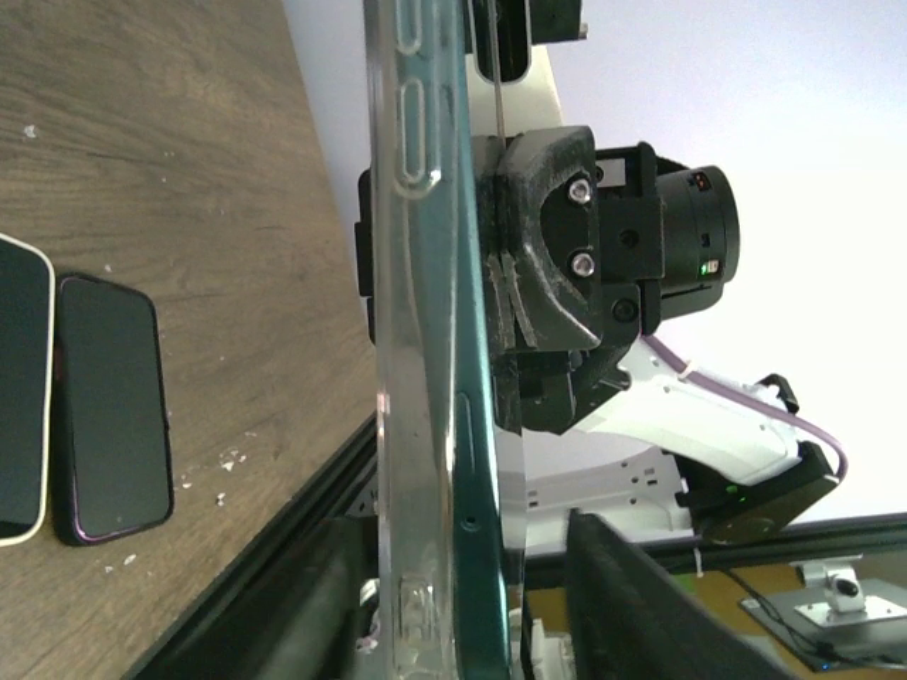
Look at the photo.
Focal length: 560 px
Do we move right or left to line up with the phone @ 111,471? Reply in plain English.
Answer:
In the photo, the phone @ 111,471 is found to the left of the gripper.
At what distance from the camera does the phone @ 111,471 appear? Reply in plain English.
Answer:
Relative to the camera, the phone @ 111,471 sits at a depth of 31.2 cm.
